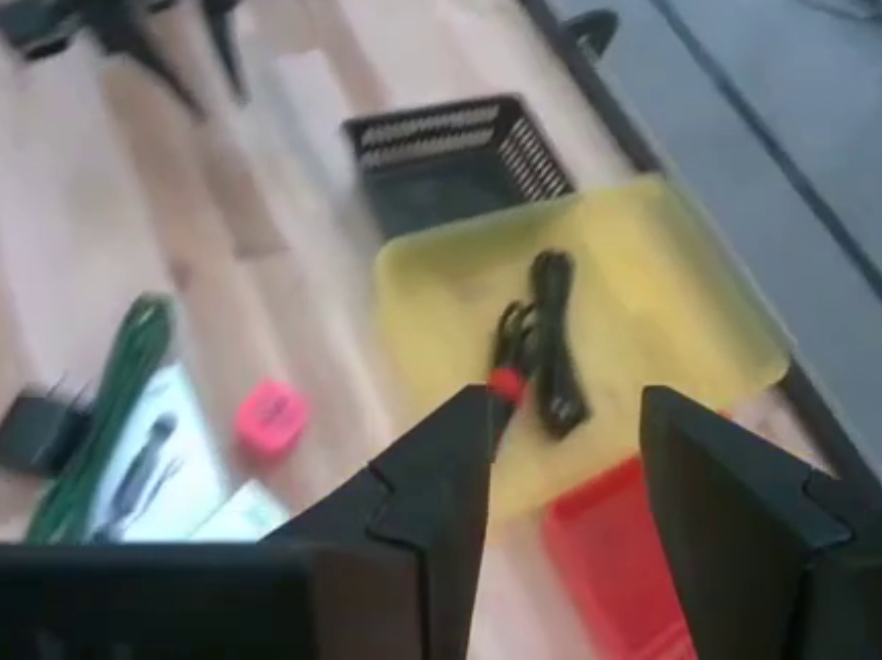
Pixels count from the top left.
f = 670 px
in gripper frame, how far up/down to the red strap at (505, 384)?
Down: 0.155 meters.
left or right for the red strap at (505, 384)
Left.
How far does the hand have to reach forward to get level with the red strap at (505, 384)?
0.298 meters.
